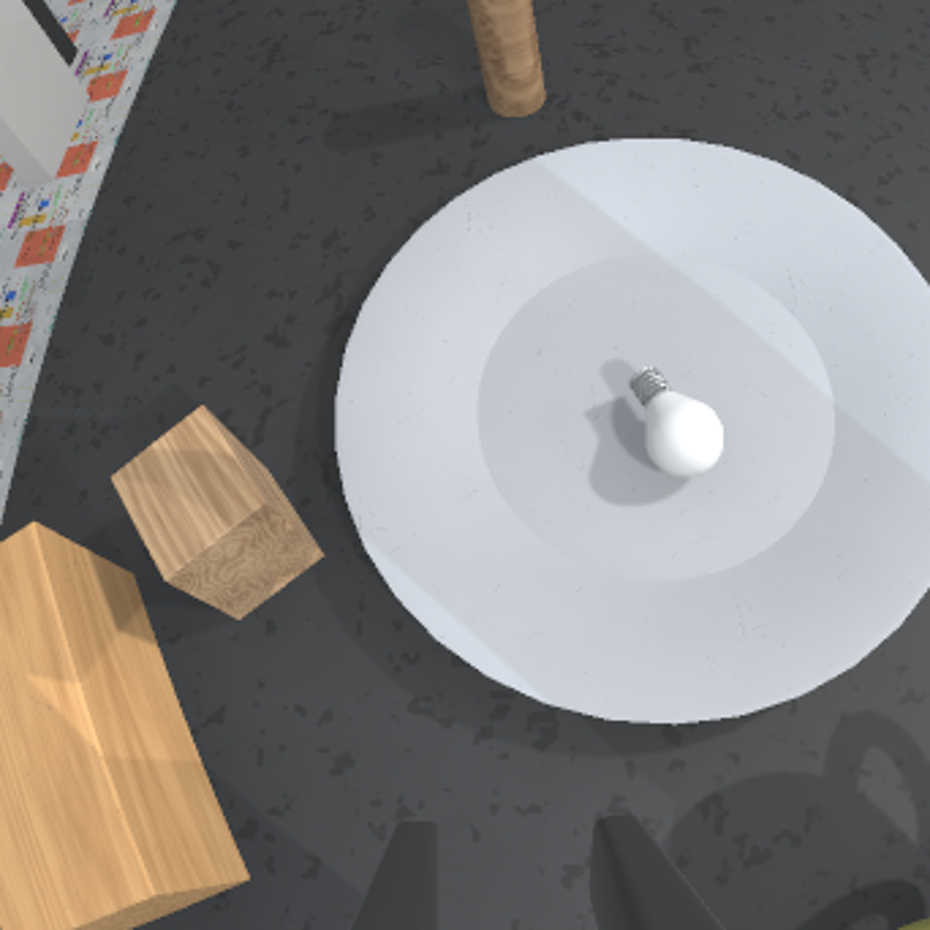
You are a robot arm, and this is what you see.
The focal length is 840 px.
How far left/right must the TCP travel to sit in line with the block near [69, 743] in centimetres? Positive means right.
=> -12.2
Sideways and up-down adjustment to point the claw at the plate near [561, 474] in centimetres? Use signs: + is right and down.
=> 3.0, -3.4
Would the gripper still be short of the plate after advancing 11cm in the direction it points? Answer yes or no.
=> yes
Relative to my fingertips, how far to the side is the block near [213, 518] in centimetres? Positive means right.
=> -8.2
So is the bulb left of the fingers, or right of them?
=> right
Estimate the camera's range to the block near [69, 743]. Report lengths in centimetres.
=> 22.4
